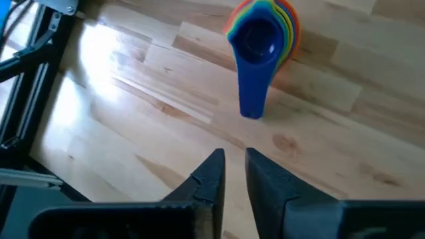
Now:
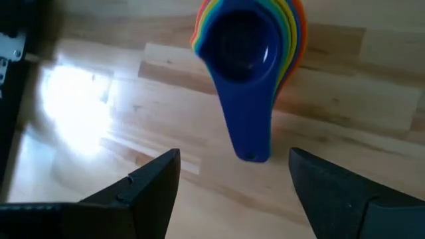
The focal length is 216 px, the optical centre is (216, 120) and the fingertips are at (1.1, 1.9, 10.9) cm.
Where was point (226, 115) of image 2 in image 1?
[239, 84]
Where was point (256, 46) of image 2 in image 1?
[267, 43]
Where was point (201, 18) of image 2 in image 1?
[235, 18]
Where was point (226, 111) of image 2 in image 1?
[240, 82]
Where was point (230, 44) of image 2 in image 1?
[251, 39]
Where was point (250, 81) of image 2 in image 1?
[258, 64]
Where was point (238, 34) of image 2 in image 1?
[257, 33]
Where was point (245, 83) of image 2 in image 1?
[255, 65]
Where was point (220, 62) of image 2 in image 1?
[242, 48]
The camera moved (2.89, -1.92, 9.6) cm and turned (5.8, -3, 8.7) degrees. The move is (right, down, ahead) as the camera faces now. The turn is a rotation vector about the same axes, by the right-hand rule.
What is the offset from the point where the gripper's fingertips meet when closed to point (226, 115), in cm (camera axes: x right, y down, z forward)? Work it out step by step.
Match in image 1: (239, 84)
Lens distortion: small
Corrected for the turn = (239, 84) rotated by (-5.8, 3, -8.7) degrees = (246, 102)
Parallax in x = 246 - 226 = 20 px
Pixels from centre = 246 - 216 = 30 px
Depth = (focal length · move right - pixels from centre · move ahead) / parallax = (216 · 2.89 - 30 · 9.6) / 20 = (624.24 - 288) / 20 = 336.24 / 20 = 16.8 cm
Right of the camera = (x - centre x) · depth / focal length = (226 - 216) · 16.8 / 216 = 0.8 cm
Down from the camera = (y - centre y) · depth / focal length = (115 - 120) · 16.8 / 216 = -0.4 cm
From the fingertips = (right, down, depth) - fingertips = (0.8, -0.4, 16.8) - (1.1, 1.9, 10.9) = (-0.3, -2.3, 5.9) cm
Between the fingers? no
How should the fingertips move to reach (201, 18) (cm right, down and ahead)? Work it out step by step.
Match in image 1: (235, 18)
Lens distortion: small
Corrected for the turn = (235, 18) rotated by (-5.8, 3, -8.7) degrees = (232, 41)
Parallax in x = 232 - 201 = 31 px
Pixels from centre = 232 - 216 = 16 px
Depth = (focal length · move right - pixels from centre · move ahead) / parallax = (216 · 2.89 - 16 · 9.6) / 31 = (624.24 - 153.6) / 31 = 470.64 / 31 = 15.2 cm
Right of the camera = (x - centre x) · depth / focal length = (201 - 216) · 15.2 / 216 = -1.1 cm
Down from the camera = (y - centre y) · depth / focal length = (18 - 120) · 15.2 / 216 = -7.2 cm
From the fingertips = (right, down, depth) - fingertips = (-1.1, -7.2, 15.2) - (1.1, 1.9, 10.9) = (-2.2, -9.1, 4.3) cm
Between the fingers? no
